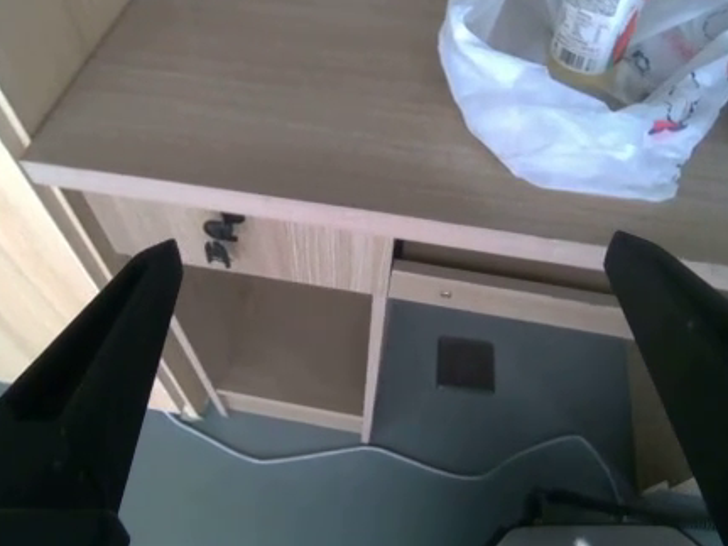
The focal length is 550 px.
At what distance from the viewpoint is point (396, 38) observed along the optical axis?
0.57 metres

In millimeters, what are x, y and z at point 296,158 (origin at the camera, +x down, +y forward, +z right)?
(-95, 468, -56)

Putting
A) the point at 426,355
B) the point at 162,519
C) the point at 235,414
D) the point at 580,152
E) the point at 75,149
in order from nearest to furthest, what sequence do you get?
the point at 580,152, the point at 75,149, the point at 162,519, the point at 235,414, the point at 426,355

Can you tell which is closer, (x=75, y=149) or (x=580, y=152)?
(x=580, y=152)

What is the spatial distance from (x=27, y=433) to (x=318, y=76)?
0.50 meters

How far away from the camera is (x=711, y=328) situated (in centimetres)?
9.9

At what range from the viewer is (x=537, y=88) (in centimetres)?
42.5

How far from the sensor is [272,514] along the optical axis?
97.8cm

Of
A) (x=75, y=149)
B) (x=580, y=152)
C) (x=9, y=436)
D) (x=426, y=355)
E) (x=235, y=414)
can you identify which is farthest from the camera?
(x=426, y=355)

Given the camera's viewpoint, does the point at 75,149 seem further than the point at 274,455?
No

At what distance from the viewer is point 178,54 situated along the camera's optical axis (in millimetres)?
541

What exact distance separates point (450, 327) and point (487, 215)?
31.05 inches

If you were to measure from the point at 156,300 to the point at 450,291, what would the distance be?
1.476ft

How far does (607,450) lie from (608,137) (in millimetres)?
839

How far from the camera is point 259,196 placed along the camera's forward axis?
1.458 ft

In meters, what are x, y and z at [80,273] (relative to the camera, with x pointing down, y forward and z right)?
(0.001, 0.614, -0.318)

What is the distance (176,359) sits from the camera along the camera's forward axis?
0.85 metres

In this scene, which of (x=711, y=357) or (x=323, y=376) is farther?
(x=323, y=376)

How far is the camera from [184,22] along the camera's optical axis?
22.54 inches

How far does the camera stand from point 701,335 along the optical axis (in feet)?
0.32

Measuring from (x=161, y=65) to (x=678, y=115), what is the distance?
17.71 inches

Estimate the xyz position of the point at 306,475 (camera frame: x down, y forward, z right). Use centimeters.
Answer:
(37.3, 101.8, -10.5)

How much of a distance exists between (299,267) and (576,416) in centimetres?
78.5
